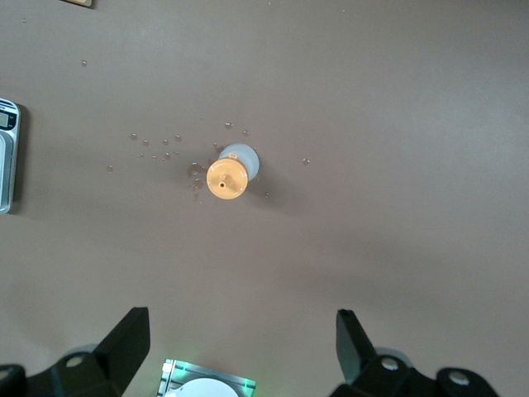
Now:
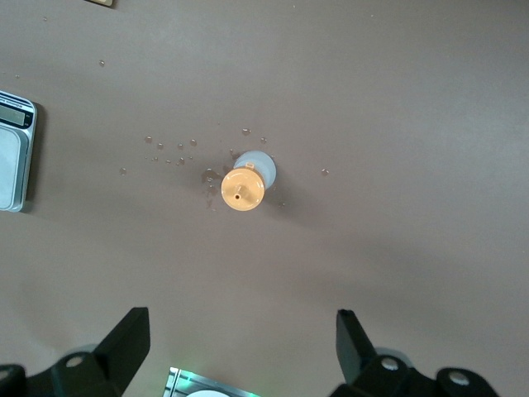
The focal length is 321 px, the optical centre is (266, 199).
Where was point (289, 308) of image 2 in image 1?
[278, 294]
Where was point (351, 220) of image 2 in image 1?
[333, 206]
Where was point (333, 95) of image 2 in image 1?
[310, 87]
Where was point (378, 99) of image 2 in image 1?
[353, 90]
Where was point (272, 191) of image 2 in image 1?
[256, 182]
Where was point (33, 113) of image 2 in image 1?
[17, 115]
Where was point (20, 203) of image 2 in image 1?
[7, 204]
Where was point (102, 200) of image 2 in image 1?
[90, 198]
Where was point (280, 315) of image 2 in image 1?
[270, 301]
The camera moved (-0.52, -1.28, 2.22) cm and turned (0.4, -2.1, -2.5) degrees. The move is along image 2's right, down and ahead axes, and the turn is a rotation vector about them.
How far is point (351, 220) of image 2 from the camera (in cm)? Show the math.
Same point in image 1: (333, 206)
Lens distortion: small
With the camera's turn undone = (333, 206) rotated by (-0.4, 2.1, 2.5) degrees = (345, 212)
Shift in y = 212 - 220 = -8 px, too small to triangulate
Estimated depth ≈ 54.8 cm
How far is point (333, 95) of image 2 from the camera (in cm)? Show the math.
Same point in image 1: (310, 87)
Lens distortion: small
With the camera's turn undone = (310, 87) rotated by (-0.4, 2.1, 2.5) degrees = (327, 91)
Shift in x = 327 - 333 = -6 px, too small to triangulate
Estimated depth ≈ 50.8 cm
